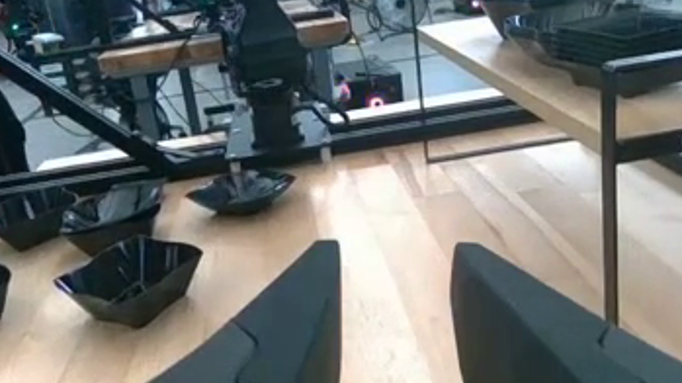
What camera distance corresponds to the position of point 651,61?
0.976ft

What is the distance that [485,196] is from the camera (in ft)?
2.013

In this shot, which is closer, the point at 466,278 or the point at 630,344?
the point at 630,344

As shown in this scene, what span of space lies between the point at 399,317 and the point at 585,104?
18.3 centimetres

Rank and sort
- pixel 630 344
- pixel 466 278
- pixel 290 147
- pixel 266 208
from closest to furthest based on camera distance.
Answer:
pixel 630 344 → pixel 466 278 → pixel 266 208 → pixel 290 147

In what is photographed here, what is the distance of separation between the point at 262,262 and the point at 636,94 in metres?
0.325

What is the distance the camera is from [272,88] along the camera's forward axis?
2.432 feet

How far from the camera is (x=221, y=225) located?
2.072 ft

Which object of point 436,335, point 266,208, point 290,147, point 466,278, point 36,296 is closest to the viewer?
point 466,278

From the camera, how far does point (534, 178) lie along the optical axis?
635 millimetres

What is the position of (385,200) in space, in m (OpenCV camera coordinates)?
(0.045, 0.009, 0.636)

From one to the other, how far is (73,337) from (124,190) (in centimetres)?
21.3

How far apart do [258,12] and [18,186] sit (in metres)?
0.378

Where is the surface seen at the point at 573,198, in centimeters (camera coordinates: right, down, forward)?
(21.3, 0.6, 58.4)

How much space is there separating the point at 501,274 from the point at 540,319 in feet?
0.049

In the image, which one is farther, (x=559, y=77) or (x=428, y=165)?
(x=428, y=165)

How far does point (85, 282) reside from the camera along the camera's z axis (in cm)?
49.7

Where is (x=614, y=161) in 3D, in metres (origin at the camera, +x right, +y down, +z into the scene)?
(0.125, -0.014, 0.291)

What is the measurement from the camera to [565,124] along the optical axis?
33.8cm

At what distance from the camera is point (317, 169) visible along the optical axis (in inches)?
29.60

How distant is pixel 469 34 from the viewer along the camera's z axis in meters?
0.604

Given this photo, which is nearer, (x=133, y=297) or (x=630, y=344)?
(x=630, y=344)

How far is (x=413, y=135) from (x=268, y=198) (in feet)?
0.787
